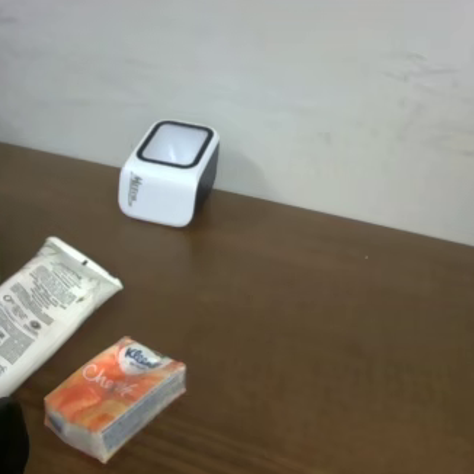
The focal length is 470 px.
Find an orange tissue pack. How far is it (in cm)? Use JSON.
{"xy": [114, 394], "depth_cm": 28.2}
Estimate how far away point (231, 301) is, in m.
0.43
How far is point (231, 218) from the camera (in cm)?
58.2
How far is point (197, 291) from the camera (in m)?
0.44
